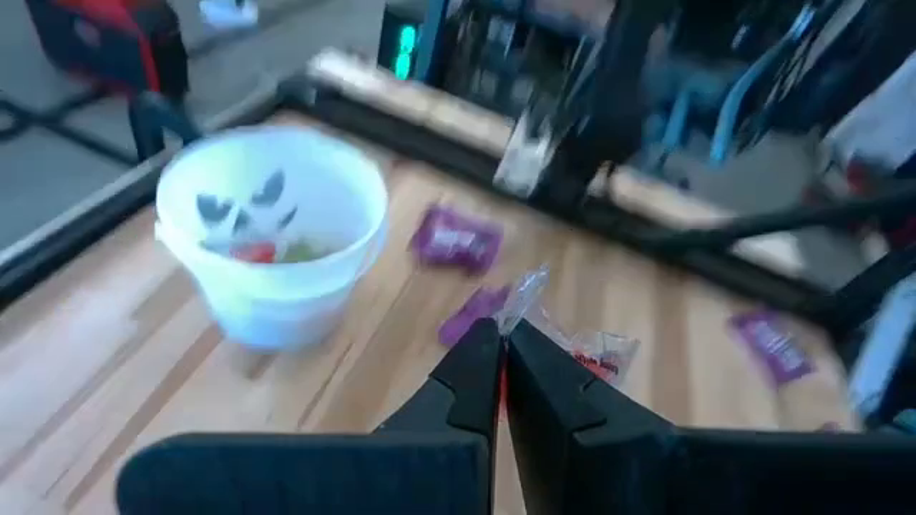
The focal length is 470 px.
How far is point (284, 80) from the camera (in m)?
0.590
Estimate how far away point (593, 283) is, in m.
0.508
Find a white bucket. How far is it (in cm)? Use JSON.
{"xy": [278, 180], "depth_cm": 38.5}
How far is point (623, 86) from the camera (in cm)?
44.8
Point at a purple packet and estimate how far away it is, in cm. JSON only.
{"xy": [770, 344], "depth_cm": 50.8}
